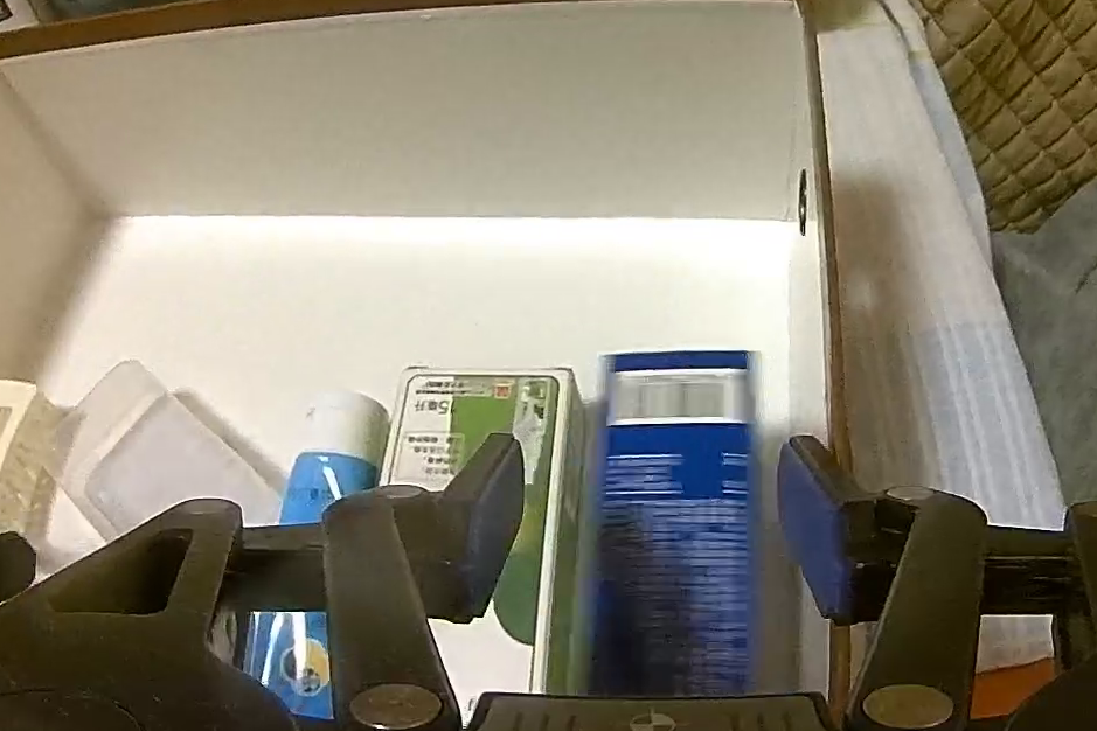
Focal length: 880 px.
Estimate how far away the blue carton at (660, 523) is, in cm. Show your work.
Real span ≈ 3.9 cm
Edge pixels: (594, 523), (760, 525)
Apparent span = sqrt((760 - 594)^2 + (525 - 523)^2) = 166 px
Distance from the camera = focal length * real span / apparent span = 880 * 3.9 / 166 = 20.7 cm
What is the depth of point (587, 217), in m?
0.340
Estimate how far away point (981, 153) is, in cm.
57.7
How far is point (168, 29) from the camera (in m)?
0.275
